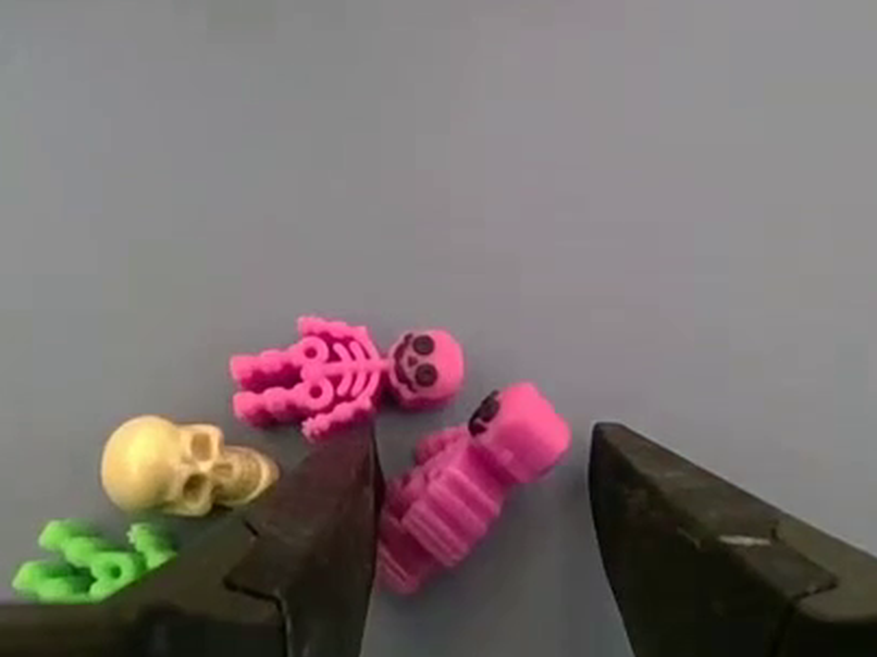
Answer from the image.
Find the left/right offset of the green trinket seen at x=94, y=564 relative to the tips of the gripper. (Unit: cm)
left: 5.4 cm
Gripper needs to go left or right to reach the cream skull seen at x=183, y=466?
left
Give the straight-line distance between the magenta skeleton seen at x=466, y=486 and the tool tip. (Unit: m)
0.011 m
